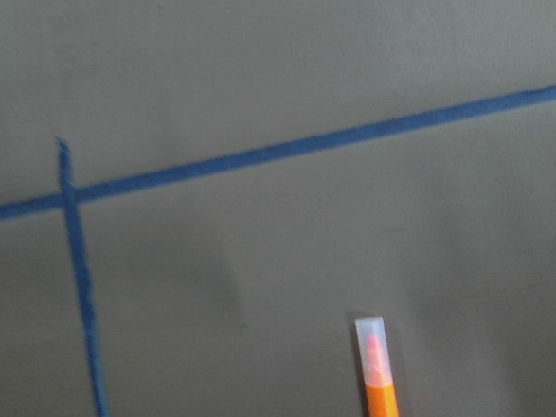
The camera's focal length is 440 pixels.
Input: For the log: distance between the point at 322,306 and the point at 449,412? Give it in cm. Just the number.
Output: 9.6
Input: distance camera the point at 451,296
Give it in cm. Just the number.
Output: 26.7
Input: Does the point at 320,180 lie beyond 48cm of the camera?
Output: nope
Input: If I'm looking through this camera, how far away is the point at 19,41? Give it in cm. Just the number.
Output: 28.1
Input: Are the camera and the point at 322,306 separated by more than 50cm?
Output: nope
Input: Guess how far the point at 319,213 is from the lens. Give it in cm. Just the number.
Output: 27.2
Input: Let me check the distance from the point at 319,213 to the point at 451,296. Give it in cm. Just the number.
Output: 9.3
